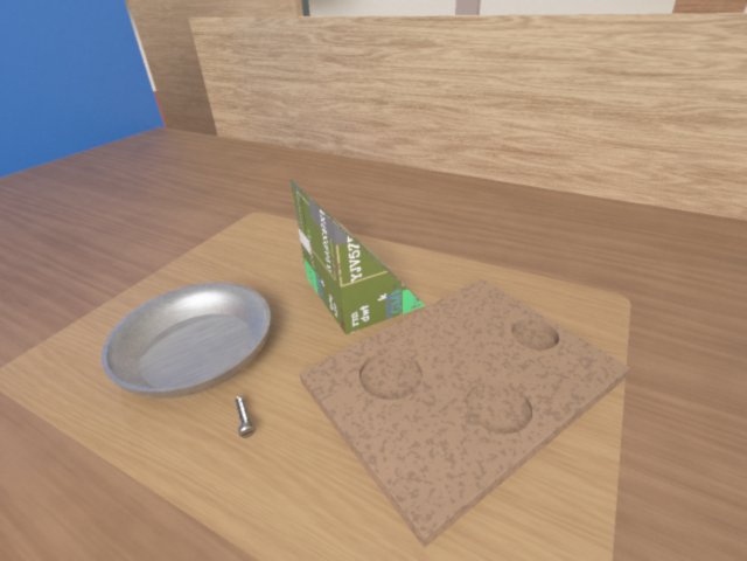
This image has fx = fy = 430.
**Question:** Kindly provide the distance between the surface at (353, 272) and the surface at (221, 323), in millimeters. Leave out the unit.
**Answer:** 143

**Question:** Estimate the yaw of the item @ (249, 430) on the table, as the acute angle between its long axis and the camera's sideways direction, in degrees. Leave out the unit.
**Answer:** 65

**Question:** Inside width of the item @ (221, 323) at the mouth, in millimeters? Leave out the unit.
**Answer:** 128

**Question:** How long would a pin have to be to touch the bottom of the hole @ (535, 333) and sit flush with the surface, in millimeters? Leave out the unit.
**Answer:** 11

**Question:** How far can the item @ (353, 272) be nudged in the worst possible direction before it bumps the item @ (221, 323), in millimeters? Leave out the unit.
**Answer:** 55

